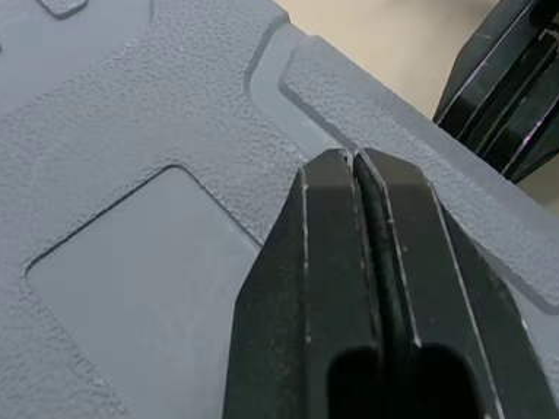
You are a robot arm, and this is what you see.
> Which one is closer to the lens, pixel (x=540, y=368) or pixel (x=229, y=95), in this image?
pixel (x=540, y=368)
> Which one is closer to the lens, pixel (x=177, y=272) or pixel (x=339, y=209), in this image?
pixel (x=339, y=209)
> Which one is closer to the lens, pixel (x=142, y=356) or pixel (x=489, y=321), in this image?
pixel (x=489, y=321)
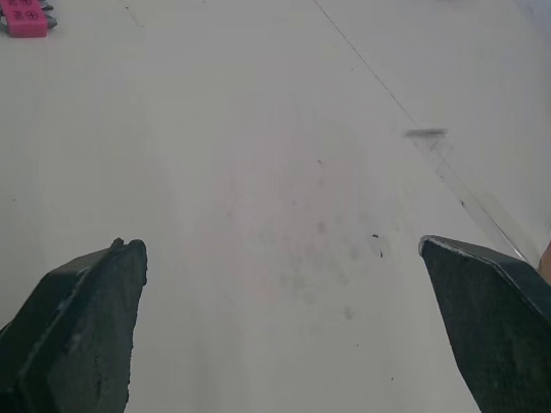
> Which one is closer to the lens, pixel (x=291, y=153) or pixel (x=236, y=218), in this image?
pixel (x=236, y=218)
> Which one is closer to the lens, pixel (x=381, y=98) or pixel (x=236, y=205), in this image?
pixel (x=236, y=205)
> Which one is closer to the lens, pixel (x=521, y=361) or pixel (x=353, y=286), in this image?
pixel (x=521, y=361)
